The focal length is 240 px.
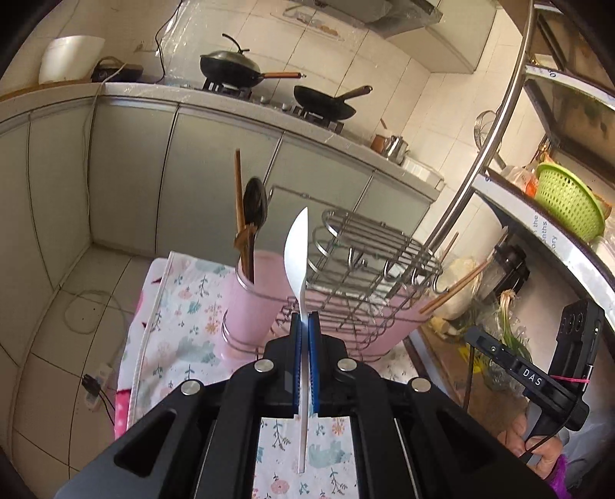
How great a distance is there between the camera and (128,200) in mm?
743

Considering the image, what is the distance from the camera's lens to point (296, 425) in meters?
0.26

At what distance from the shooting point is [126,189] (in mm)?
713

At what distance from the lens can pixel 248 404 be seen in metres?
0.06

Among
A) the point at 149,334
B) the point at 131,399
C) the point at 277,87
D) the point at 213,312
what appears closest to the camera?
the point at 131,399

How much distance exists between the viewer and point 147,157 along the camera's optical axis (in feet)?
2.19

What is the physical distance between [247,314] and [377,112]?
146.2 cm

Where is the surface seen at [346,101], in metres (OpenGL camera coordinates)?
(0.243, 0.935, -1.151)

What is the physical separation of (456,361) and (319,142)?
80.0cm

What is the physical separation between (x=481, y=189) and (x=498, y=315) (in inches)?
12.81

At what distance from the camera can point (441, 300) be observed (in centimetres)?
29.1

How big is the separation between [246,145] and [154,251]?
2.049ft

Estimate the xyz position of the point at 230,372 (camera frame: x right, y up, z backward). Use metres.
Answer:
(-0.104, -0.156, -0.291)

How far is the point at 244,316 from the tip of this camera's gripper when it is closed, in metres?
0.13

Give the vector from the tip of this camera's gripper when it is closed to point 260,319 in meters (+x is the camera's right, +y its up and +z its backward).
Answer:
(-0.048, -0.030, -0.117)

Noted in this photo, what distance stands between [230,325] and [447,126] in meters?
1.35

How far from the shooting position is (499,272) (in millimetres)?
529

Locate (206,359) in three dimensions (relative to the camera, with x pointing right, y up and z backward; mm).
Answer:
(-136, -137, -288)

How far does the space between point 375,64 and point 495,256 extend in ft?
4.12

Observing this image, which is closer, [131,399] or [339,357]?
[339,357]

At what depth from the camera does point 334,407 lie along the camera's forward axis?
0.07 meters

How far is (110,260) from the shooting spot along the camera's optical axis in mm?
828

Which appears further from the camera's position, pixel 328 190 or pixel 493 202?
pixel 328 190

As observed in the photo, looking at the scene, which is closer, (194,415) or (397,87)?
(194,415)

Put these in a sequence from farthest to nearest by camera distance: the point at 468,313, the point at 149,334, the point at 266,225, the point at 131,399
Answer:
the point at 266,225
the point at 468,313
the point at 149,334
the point at 131,399

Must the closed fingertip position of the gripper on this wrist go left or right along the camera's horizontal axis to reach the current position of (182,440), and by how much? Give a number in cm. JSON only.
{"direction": "left", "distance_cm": 3.2}

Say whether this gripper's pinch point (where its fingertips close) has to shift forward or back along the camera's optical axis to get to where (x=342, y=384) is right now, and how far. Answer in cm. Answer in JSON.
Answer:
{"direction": "back", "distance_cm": 5.7}
